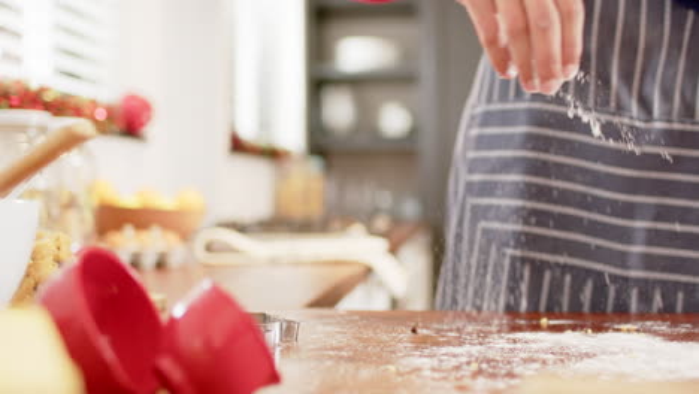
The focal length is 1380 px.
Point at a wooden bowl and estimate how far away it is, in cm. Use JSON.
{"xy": [147, 220], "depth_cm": 283.1}
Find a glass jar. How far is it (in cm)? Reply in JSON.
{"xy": [72, 190], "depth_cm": 249.2}
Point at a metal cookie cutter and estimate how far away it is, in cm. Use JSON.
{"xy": [277, 329], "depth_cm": 170.7}
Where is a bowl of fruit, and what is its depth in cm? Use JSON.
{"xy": [147, 211], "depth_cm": 282.8}
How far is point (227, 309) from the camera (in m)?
1.530
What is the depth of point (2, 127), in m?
2.291
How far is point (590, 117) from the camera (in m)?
2.207
